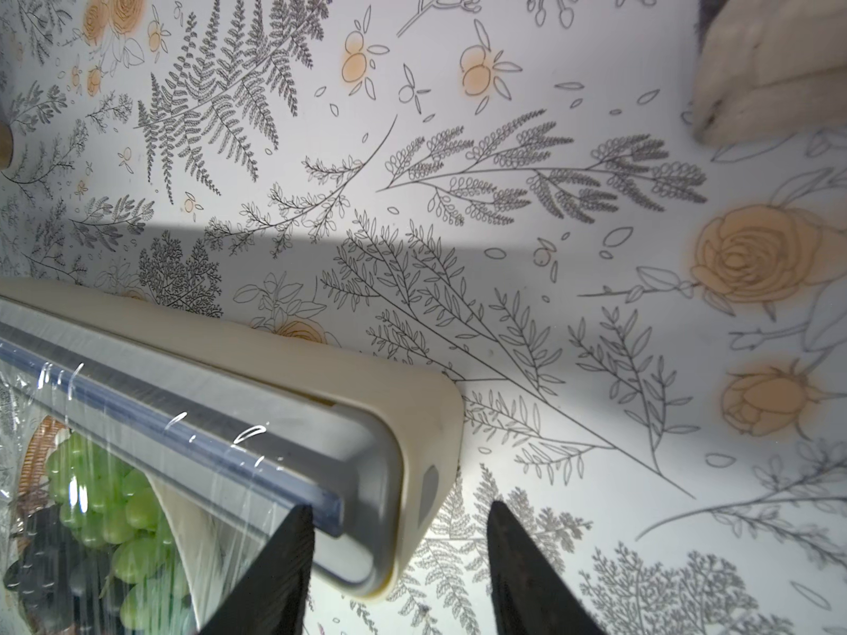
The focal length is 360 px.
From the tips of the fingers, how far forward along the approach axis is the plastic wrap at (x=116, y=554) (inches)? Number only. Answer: 2.1
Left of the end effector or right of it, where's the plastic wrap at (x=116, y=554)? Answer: left
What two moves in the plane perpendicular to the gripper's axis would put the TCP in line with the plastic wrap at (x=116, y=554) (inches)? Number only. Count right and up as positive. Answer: -5.9, -4.0
